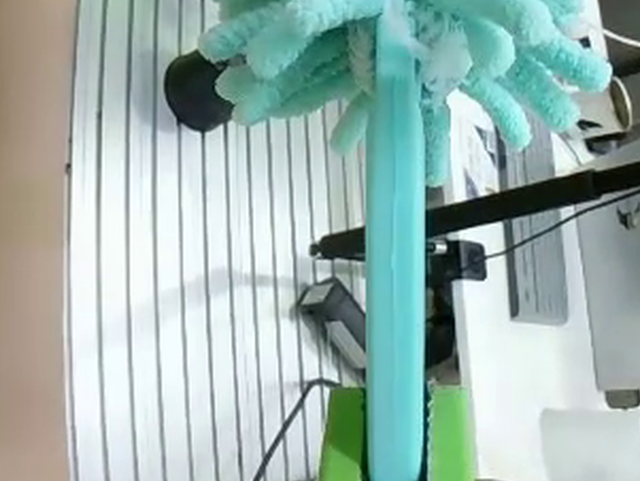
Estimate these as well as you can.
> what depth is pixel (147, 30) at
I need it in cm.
Approximately 74cm.
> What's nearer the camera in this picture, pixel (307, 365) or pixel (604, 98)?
Pixel (307, 365) is in front.
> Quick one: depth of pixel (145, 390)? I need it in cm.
Maybe 67cm.
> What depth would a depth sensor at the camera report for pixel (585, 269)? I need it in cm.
It's roughly 108cm from the lens.
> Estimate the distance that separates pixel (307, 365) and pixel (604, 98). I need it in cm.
approx 62cm
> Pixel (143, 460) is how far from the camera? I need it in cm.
It's roughly 65cm from the lens.
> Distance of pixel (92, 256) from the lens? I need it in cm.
Close to 65cm.
